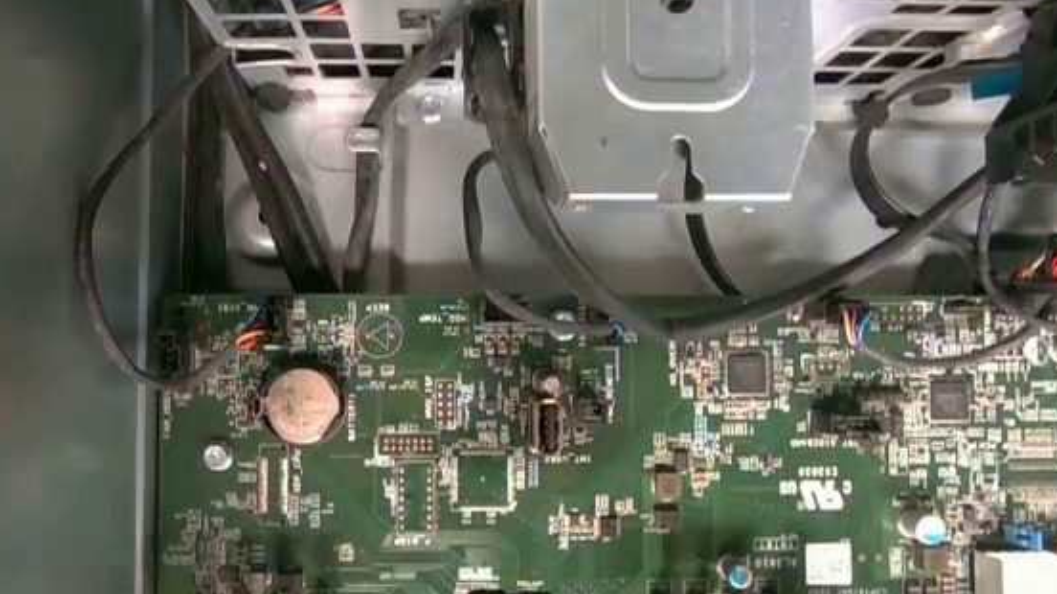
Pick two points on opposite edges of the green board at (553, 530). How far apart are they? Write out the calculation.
True size ≈ 22.6 cm
Edges: (159, 517), (972, 545)
Apparent size = sqrt((972 - 159)^2 + (545 - 517)^2) = 813 px
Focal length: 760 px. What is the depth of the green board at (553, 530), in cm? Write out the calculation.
Depth = focal length * true size / apparent size = 760 * 22.6 / 813 = 21.1 cm
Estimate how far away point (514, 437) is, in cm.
21.0
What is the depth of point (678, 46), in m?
0.131
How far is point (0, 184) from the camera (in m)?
0.140
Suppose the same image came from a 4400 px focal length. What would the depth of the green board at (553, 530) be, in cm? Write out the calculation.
Depth = focal length * true size / apparent size = 4400 * 22.6 / 813 = 122.3 cm
